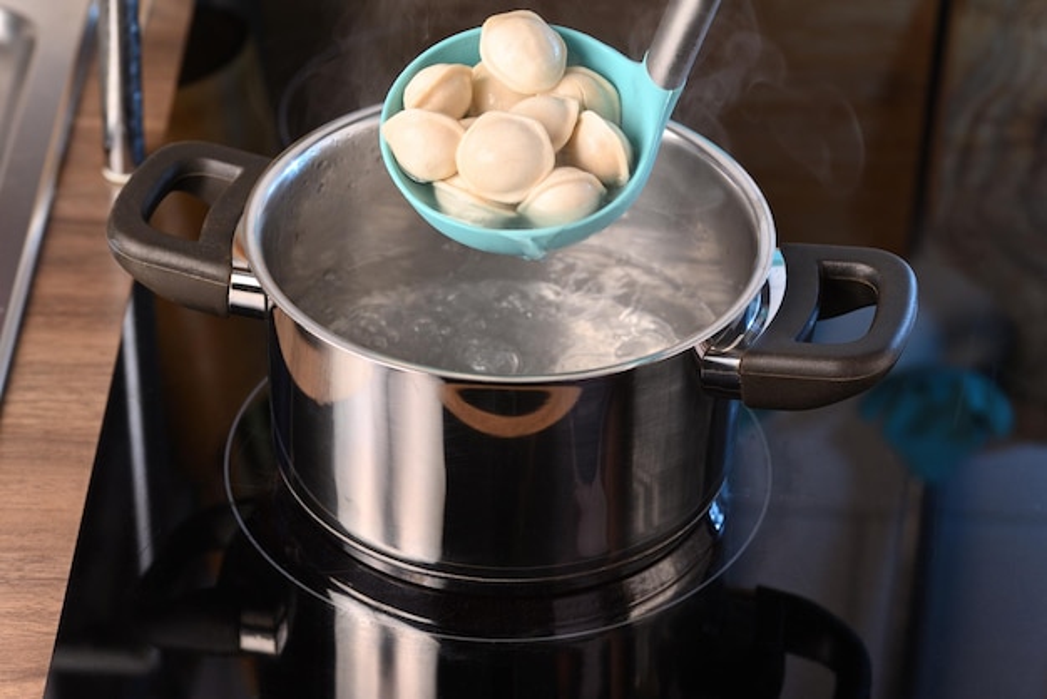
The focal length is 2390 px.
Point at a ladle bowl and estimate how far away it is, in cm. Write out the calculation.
Position in the image: (636, 127)
Edges: (398, 184), (673, 107)
Size in pixels = sqrt((673 - 398)^2 + (184 - 107)^2) = 286 px
Real size ≈ 10.7 cm
Distance = focal length * real size / size in pixels = 2390 * 10.7 / 286 = 89.4 cm
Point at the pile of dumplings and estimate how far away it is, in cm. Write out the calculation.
Position in the image: (512, 131)
Edges: (392, 117), (629, 144)
Size in pixels = sqrt((629 - 392)^2 + (144 - 117)^2) = 239 px
Real size ≈ 8.9 cm
Distance = focal length * real size / size in pixels = 2390 * 8.9 / 239 = 89.0 cm
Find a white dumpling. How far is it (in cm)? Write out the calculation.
Position in the image: (504, 156)
Edges: (459, 166), (551, 147)
Size in pixels = sqrt((551 - 459)^2 + (166 - 147)^2) = 94 px
Real size ≈ 3.4 cm
Distance = focal length * real size / size in pixels = 2390 * 3.4 / 94 = 86.4 cm
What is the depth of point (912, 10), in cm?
118.7
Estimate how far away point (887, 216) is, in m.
1.088
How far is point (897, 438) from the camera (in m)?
0.969
